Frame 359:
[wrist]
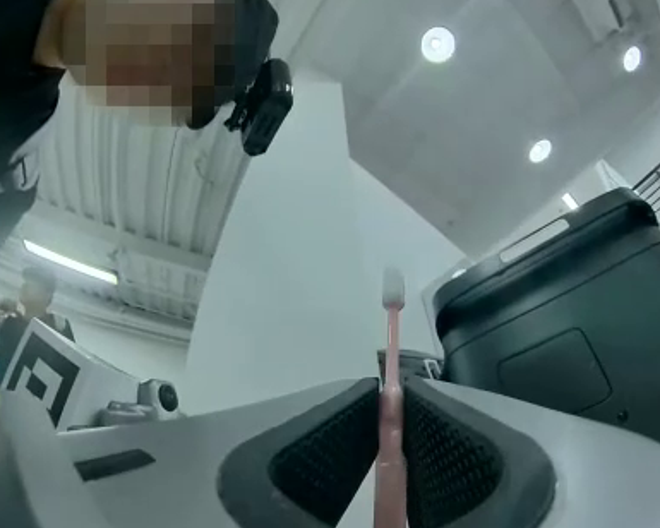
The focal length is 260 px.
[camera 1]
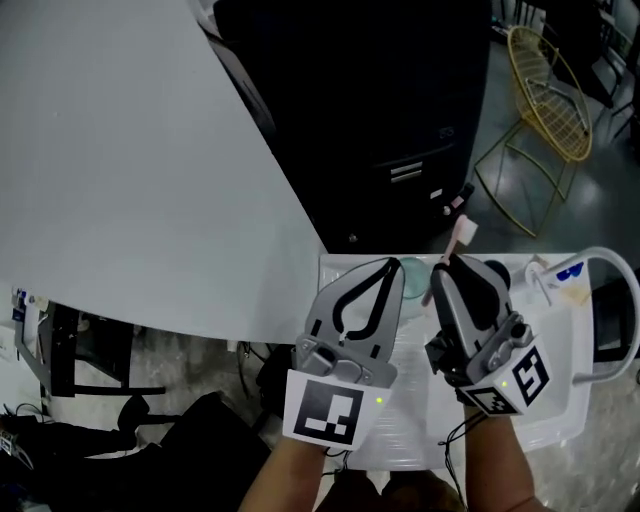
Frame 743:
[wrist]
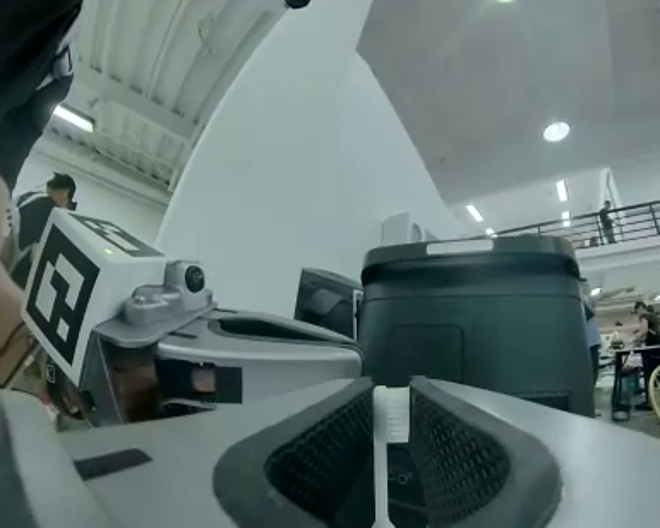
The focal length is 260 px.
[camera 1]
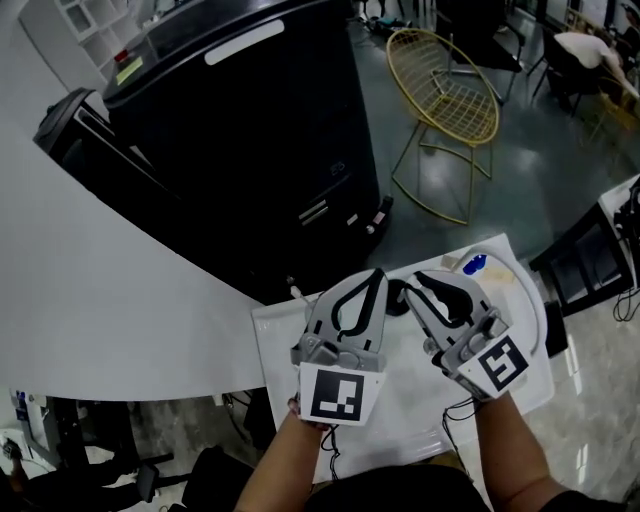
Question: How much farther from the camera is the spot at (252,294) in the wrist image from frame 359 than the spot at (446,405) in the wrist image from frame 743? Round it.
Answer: 25cm.

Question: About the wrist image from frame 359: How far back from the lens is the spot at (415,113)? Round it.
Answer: 353cm.

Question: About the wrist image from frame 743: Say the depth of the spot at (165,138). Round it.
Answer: 257cm.

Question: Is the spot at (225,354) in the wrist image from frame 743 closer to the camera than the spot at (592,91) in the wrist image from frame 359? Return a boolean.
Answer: True

